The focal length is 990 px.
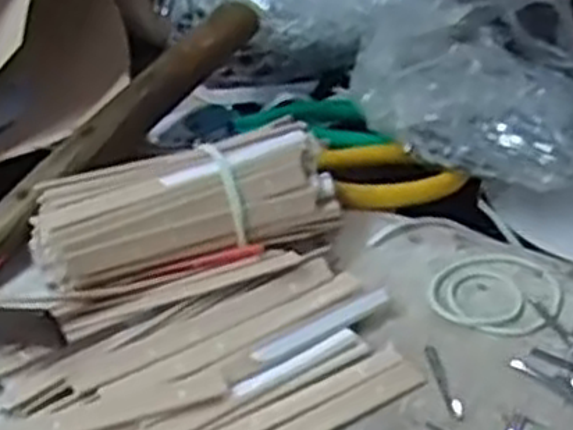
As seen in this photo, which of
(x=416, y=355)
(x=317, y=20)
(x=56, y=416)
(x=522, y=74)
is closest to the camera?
(x=56, y=416)

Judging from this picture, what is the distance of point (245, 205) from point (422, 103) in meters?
0.11

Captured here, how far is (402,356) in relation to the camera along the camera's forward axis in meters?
0.37

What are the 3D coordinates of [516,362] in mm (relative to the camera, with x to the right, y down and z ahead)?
(82, 53, 368)

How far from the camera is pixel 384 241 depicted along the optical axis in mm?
418

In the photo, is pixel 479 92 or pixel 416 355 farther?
pixel 479 92

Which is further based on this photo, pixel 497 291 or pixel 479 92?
pixel 479 92

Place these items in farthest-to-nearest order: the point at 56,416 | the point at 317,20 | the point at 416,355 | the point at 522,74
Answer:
the point at 317,20 > the point at 522,74 > the point at 416,355 > the point at 56,416

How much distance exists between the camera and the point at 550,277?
15.82 inches

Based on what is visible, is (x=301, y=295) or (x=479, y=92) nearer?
(x=301, y=295)

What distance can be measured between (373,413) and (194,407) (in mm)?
62

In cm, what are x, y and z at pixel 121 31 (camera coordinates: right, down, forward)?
(-9.0, -10.1, 53.9)

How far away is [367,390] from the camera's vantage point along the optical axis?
1.168 feet

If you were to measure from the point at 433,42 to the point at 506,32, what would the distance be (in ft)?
0.19

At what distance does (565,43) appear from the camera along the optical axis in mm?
510

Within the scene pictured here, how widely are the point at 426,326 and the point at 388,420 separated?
46 millimetres

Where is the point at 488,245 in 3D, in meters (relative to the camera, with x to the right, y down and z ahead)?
(0.082, 0.012, 0.416)

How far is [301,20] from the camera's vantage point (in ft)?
1.60

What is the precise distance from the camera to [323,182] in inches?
15.61

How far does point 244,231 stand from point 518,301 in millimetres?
108

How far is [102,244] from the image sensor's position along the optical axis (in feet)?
1.20

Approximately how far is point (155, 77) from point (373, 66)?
0.10 m

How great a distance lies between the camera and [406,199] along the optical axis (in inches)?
17.14
